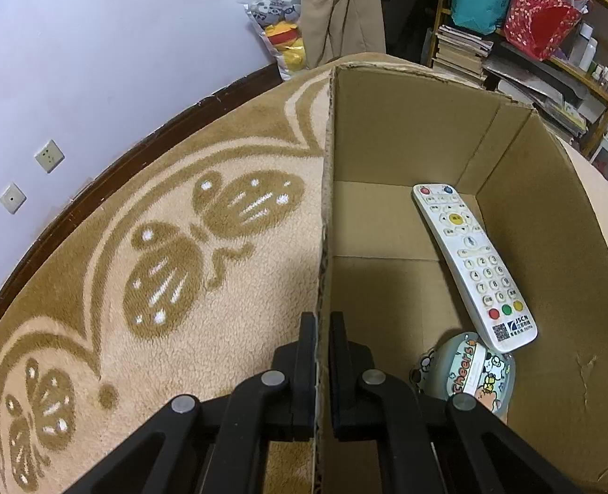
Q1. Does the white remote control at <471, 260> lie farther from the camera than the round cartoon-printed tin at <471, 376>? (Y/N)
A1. Y.

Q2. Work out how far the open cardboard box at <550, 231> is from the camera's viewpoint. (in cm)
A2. ~12.8 centimeters.

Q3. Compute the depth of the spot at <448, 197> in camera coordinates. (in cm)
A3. ~20.6 centimeters.

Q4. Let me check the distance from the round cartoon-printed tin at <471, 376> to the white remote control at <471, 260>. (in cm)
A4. ~7.7 centimeters.

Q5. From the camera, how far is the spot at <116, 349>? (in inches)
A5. ~7.7 inches.

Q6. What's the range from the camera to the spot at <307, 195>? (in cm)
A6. ~25.4 centimeters.

